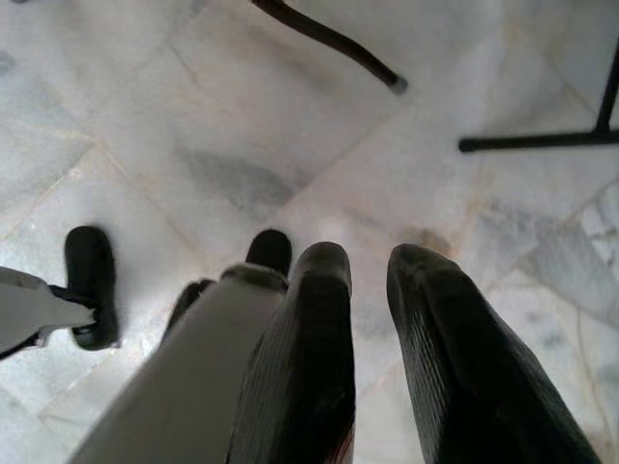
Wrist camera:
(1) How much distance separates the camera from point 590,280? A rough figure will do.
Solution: roughly 67cm
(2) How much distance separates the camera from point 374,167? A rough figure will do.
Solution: roughly 64cm
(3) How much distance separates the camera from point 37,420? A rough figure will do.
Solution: roughly 64cm
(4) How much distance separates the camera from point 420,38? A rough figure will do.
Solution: roughly 64cm
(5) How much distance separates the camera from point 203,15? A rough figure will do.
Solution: roughly 63cm
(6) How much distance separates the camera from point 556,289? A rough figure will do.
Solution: roughly 67cm
